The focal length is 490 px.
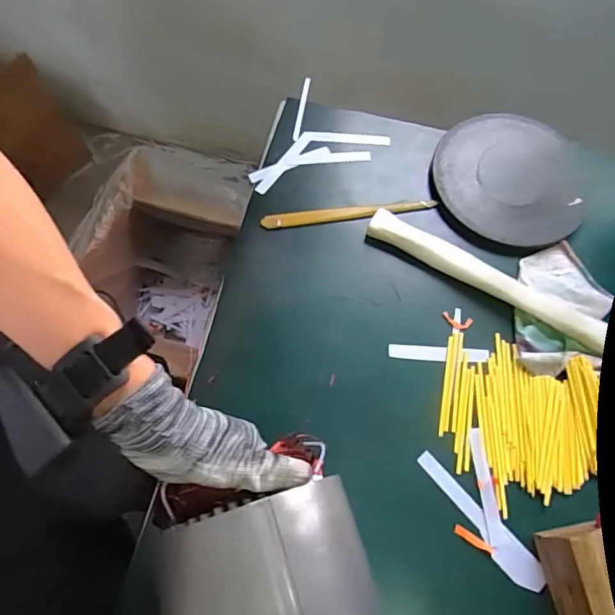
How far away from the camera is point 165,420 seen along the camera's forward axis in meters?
0.30

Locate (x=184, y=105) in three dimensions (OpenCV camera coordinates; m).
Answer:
(-0.335, -0.551, 1.331)

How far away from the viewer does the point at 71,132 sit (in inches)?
51.78

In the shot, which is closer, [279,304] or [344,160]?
[279,304]

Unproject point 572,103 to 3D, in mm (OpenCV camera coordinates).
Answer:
(630, -484, 1161)

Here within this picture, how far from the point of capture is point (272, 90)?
47.45 inches

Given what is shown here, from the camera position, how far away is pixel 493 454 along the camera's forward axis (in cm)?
49.4

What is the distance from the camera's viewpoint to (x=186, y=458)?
12.04 inches

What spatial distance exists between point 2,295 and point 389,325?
37.7cm

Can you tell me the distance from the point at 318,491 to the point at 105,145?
1.42 meters

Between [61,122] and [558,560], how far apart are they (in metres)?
1.42

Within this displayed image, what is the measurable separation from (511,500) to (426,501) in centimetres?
8.5

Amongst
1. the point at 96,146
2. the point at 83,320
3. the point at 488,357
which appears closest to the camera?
the point at 83,320

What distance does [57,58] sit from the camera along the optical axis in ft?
3.93

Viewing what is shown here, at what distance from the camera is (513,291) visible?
21.55 inches

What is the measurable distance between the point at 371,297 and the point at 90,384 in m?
0.34

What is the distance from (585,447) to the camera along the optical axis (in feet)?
1.63

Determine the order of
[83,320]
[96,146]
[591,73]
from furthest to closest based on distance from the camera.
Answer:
[96,146]
[591,73]
[83,320]

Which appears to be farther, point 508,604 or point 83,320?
point 508,604

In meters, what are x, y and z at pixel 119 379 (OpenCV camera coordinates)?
(-0.114, 0.044, 0.297)

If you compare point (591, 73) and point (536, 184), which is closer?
point (536, 184)

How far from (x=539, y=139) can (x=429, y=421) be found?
0.40 m

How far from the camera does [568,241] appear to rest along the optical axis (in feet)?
1.92
